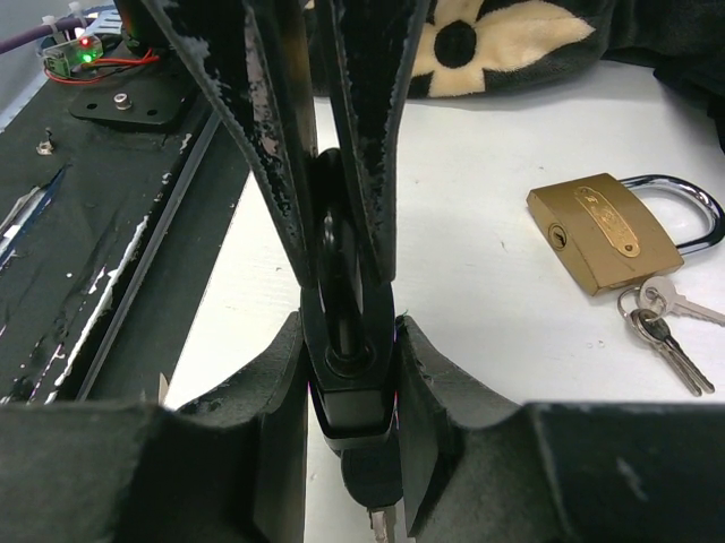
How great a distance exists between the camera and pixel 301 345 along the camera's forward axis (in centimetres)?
11.3

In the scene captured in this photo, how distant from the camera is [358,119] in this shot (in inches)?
2.51

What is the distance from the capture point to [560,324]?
21.0 cm

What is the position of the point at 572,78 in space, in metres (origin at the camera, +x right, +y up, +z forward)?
(0.154, 0.143, 0.321)

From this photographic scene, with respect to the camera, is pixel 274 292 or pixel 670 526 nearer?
pixel 670 526

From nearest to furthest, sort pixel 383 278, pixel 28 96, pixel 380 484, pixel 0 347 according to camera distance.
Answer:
pixel 383 278 → pixel 380 484 → pixel 0 347 → pixel 28 96

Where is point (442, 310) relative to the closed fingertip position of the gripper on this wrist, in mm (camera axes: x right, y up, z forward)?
(40, -1, 64)

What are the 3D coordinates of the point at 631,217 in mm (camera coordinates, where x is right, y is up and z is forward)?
(139, 29, 226)

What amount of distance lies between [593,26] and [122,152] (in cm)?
30.3

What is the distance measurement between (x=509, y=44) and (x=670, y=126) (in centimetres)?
12.3

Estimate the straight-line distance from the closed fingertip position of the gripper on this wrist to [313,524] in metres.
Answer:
0.079

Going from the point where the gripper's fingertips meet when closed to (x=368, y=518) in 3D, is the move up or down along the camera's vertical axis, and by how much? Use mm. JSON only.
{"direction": "down", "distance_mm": 75}

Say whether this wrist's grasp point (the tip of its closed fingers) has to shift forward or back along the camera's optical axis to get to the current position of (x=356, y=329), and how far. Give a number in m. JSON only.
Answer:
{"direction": "back", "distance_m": 0.049}

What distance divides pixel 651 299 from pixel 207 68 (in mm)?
226

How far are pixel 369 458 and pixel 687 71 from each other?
0.312m

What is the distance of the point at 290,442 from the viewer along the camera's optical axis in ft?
0.251

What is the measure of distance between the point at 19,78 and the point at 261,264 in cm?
24.1

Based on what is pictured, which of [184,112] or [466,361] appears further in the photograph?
[184,112]

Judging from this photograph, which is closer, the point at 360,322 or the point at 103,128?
the point at 360,322

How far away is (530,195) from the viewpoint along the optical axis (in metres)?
0.242

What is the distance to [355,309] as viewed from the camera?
9.7 centimetres

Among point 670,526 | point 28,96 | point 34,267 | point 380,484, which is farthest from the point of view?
point 28,96

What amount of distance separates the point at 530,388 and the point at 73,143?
11.38 inches

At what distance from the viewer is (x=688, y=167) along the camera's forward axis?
27.1 centimetres

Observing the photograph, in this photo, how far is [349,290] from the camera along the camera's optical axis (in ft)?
0.304

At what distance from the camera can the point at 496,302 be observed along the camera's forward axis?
0.216 metres

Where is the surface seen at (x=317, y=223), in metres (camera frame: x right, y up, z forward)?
(-0.008, 0.009, 0.083)
